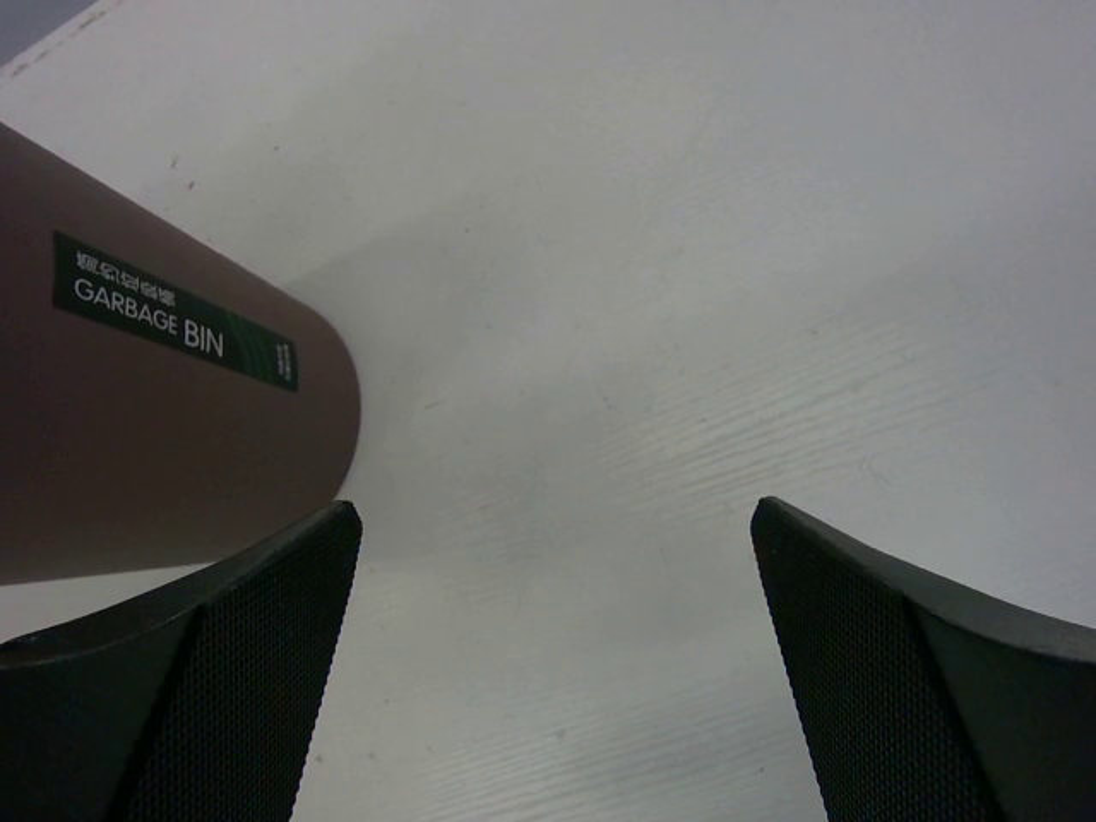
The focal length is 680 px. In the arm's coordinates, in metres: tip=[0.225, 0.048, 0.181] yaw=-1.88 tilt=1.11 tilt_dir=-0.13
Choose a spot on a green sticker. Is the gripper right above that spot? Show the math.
Green sticker: pixel (172, 312)
Spot straight below the gripper: (687, 530)
Gap right in the picture ≈ -0.168 m
Gap up in the picture ≈ 0.078 m
Picture right, in the arm's axes = (cos(yaw), sin(yaw)) = (cos(-1.88), sin(-1.88)) = (-0.304, -0.953)
Picture up, in the arm's axes = (-sin(yaw), cos(yaw)) = (0.953, -0.304)
Move = gap right × picture right + gap up × picture up = -0.168 × (-0.304, -0.953) + 0.078 × (0.953, -0.304) = (0.125, 0.136) m
Target = tip + move = (0.225, 0.048) + (0.125, 0.136) = (0.350, 0.184) m
Distance to move = √(0.125² + 0.136²) = 0.185 m
Lined up (within 0.02 m)? 0.185 ≥ 0.02, so no
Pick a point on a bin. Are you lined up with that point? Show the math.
Bin: pixel (154, 463)
Spot straight below the gripper: (687, 530)
Gap right in the picture ≈ -0.172 m
Gap up in the picture ≈ 0.021 m
Picture right, in the arm's axes = (cos(yaw), sin(yaw)) = (cos(-1.88), sin(-1.88)) = (-0.304, -0.953)
Picture up, in the arm's axes = (-sin(yaw), cos(yaw)) = (0.953, -0.304)
Move = gap right × picture right + gap up × picture up = -0.172 × (-0.304, -0.953) + 0.021 × (0.953, -0.304) = (0.072, 0.158) m
Target = tip + move = (0.225, 0.048) + (0.072, 0.158) = (0.297, 0.206) m
Distance to move = √(0.072² + 0.158²) = 0.174 m
Lined up (within 0.02 m)? 0.174 ≥ 0.02, so no
